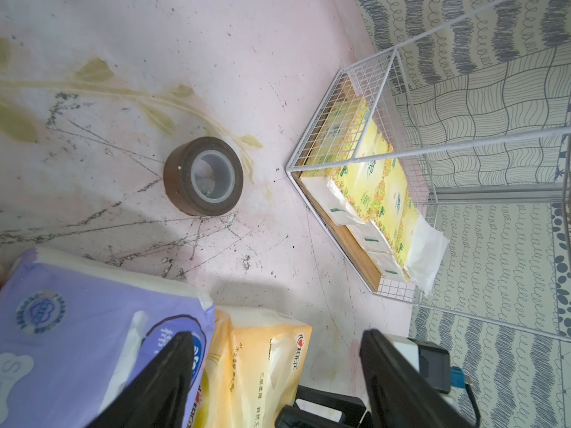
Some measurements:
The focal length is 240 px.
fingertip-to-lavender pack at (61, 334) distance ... 9 centimetres.
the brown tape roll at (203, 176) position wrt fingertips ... 6 centimetres to the left, 3 centimetres up, 11 centimetres forward.
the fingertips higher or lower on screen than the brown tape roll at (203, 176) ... Lower.
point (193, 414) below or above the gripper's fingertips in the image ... Below.
